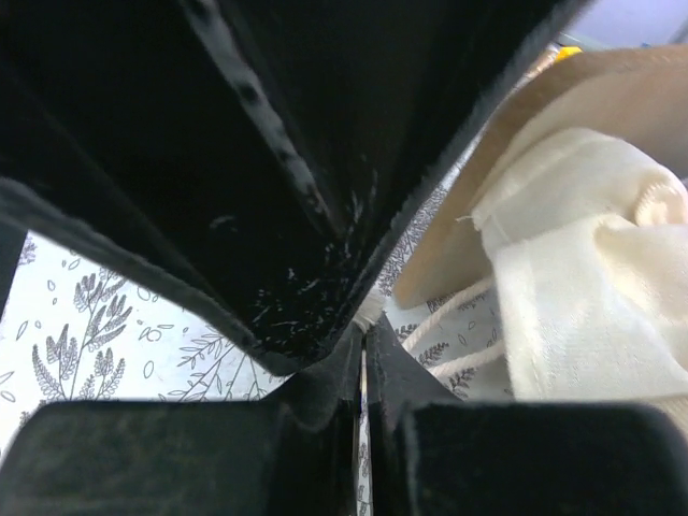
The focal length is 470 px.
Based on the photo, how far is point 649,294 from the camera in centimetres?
12.4

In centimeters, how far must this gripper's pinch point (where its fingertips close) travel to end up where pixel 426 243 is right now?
8.1

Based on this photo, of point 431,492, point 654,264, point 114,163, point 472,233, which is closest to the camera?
point 431,492

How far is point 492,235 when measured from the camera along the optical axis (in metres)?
0.167

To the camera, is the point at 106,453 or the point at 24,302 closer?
the point at 106,453

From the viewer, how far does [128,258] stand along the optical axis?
2.11 inches

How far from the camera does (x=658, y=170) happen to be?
134 mm

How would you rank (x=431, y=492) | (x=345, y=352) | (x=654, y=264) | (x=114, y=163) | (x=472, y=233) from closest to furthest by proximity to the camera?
(x=431, y=492)
(x=114, y=163)
(x=345, y=352)
(x=654, y=264)
(x=472, y=233)

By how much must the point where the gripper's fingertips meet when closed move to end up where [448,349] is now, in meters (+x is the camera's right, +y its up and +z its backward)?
(0.050, -0.030, -0.100)

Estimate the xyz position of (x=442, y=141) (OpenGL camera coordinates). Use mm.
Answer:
(13, 15, -60)

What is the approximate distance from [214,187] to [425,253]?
0.569 feet

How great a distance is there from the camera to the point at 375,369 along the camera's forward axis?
3.69 inches

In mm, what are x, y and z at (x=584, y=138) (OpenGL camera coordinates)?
(82, 41, -155)

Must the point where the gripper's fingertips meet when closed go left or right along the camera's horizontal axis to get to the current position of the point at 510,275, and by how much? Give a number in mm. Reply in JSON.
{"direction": "right", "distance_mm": 42}

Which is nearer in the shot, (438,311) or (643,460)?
(643,460)

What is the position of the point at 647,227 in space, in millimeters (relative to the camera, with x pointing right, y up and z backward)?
(88, 9, -130)

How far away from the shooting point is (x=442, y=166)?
62 millimetres

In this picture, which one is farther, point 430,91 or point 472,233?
point 472,233

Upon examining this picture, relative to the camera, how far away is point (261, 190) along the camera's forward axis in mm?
60

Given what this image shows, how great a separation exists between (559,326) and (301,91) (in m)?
0.102

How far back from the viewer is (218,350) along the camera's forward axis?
0.729ft

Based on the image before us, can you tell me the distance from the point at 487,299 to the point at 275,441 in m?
0.259

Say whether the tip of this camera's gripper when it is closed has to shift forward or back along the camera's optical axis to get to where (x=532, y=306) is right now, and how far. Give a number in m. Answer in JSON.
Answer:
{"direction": "back", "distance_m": 0.022}

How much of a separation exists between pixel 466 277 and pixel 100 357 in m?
0.182

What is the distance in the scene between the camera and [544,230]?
147mm

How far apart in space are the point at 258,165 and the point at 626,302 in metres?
0.109

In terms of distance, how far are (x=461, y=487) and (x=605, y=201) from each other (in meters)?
0.138
